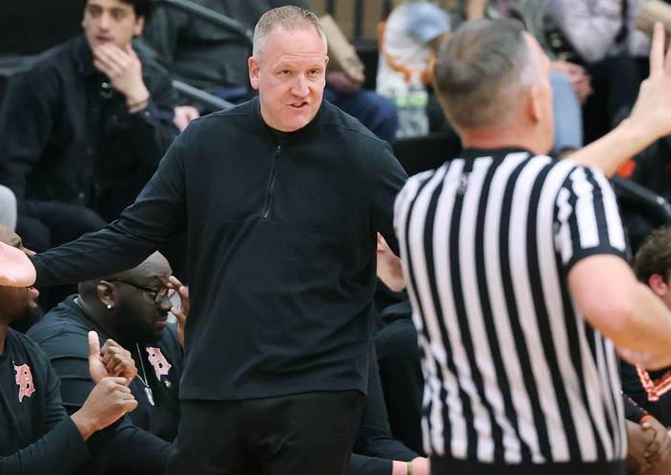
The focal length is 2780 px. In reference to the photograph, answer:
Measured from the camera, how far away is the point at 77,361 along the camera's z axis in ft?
29.8

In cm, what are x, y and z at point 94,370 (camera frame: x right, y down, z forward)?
(-71, 39, 815)

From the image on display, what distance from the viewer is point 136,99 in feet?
39.5

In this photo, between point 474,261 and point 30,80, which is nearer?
point 474,261

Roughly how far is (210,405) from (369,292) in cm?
52

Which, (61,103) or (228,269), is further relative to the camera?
(61,103)

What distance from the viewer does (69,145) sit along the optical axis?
476 inches

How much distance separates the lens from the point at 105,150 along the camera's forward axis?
12.2 meters

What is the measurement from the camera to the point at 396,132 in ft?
50.5

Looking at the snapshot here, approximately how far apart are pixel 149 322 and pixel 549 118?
13.6 feet

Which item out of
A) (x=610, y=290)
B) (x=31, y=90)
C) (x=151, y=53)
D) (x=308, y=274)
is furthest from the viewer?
(x=151, y=53)

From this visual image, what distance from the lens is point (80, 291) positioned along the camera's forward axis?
943cm

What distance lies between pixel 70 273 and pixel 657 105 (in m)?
1.88

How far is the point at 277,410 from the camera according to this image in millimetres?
6678

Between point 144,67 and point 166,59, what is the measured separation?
6.41ft

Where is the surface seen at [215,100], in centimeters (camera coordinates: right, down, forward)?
(-60, -69, 1393)

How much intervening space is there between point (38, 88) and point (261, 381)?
551 cm

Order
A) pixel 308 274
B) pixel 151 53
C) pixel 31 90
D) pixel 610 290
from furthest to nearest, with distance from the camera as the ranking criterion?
pixel 151 53 → pixel 31 90 → pixel 308 274 → pixel 610 290

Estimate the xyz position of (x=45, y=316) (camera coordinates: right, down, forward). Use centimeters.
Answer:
(-101, 28, 968)

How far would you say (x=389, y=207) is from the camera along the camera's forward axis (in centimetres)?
686

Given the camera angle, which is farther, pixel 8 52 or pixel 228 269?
pixel 8 52

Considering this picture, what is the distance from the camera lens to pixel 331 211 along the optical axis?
682 cm

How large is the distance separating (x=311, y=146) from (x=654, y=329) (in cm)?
217
